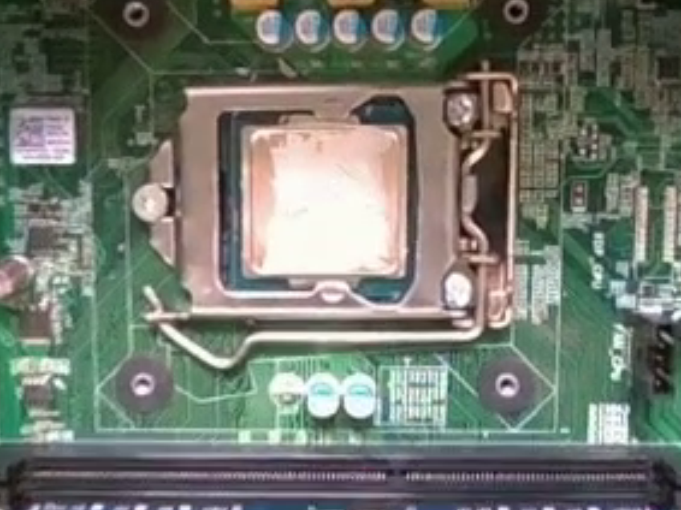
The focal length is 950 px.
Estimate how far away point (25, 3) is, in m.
0.19
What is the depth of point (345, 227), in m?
0.19
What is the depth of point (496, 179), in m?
0.19
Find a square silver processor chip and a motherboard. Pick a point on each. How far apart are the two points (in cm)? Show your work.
Square silver processor chip: pixel (326, 184), depth ≈ 18.7 cm
Motherboard: pixel (176, 75), depth ≈ 19.0 cm
Difference across the image ≈ 3.7 cm
Depth difference = 19.0 − 18.7 = 0.3 cm
Total distance = √(difference across the image² + depth difference²) = √(3.7² + 0.3²) = 3.7 cm
